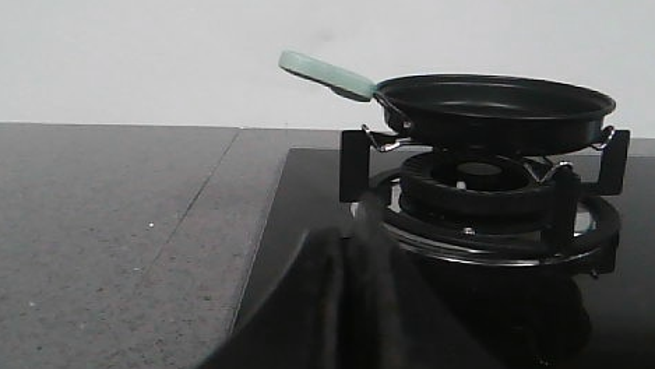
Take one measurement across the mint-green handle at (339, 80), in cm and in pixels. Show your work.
True size: about 5.9 cm
Edge pixels: (281, 57), (373, 94)
Size in the image = sqrt((373 - 281)^2 + (94 - 57)^2) = 99 px
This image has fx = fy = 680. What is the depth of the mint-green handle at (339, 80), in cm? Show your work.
Distance from the camera = focal length * true size / size in the image = 680 * 5.9 / 99 = 40.5 cm
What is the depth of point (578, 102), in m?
0.50
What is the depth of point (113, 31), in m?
0.72
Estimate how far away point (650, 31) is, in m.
0.73
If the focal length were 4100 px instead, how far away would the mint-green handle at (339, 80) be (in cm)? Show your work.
Distance from the camera = focal length * true size / size in the image = 4100 * 5.9 / 99 = 244.3 cm
